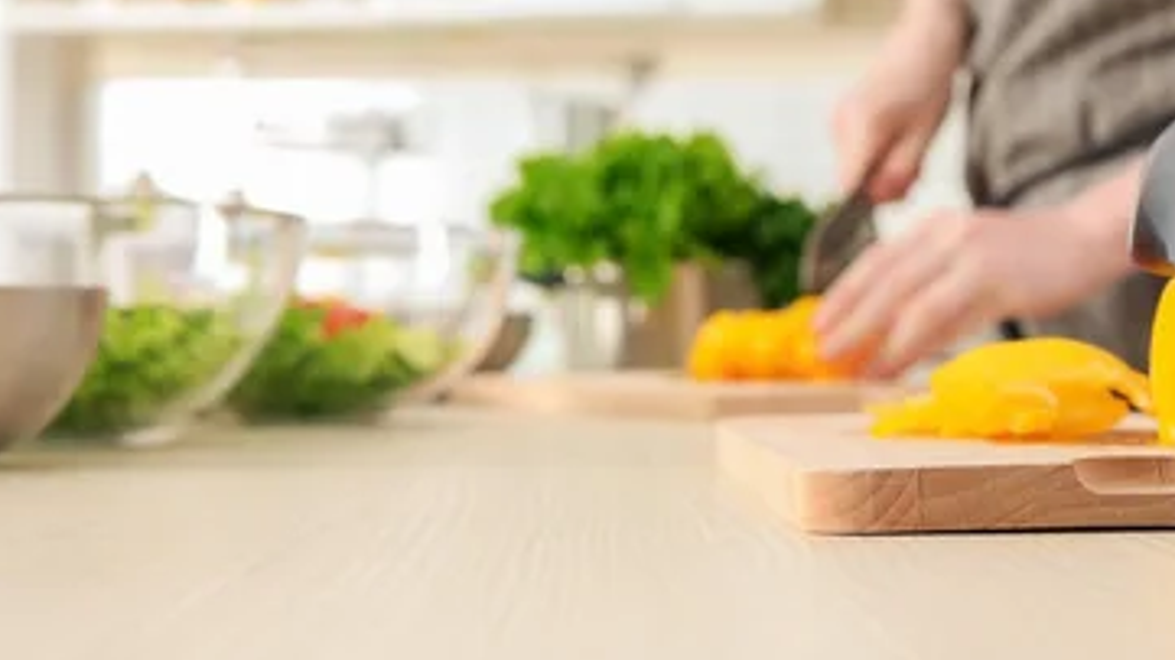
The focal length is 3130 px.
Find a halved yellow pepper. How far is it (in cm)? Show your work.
Pixel: (1020, 395)
Edge pixels: (873, 411), (1147, 382)
Size in the image = sqrt((1147 - 873)^2 + (411 - 382)^2) = 276 px
True size ≈ 10.1 cm
Depth = focal length * true size / size in the image = 3130 * 10.1 / 276 = 114.5 cm
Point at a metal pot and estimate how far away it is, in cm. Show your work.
Pixel: (636, 323)
Edge pixels: (528, 352), (753, 290)
Size in the image = sqrt((753 - 528)^2 + (352 - 290)^2) = 233 px
True size ≈ 17.5 cm
Depth = focal length * true size / size in the image = 3130 * 17.5 / 233 = 235.1 cm
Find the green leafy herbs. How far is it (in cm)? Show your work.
Pixel: (652, 212)
Edge pixels: (496, 199), (808, 229)
Size in the image = sqrt((808 - 496)^2 + (229 - 199)^2) = 313 px
True size ≈ 22.8 cm
Depth = focal length * true size / size in the image = 3130 * 22.8 / 313 = 228.0 cm
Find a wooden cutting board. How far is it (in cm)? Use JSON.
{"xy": [1153, 482], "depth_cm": 105.0}
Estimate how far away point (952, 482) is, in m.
1.031
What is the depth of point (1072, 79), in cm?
197.8
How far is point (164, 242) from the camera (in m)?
1.379
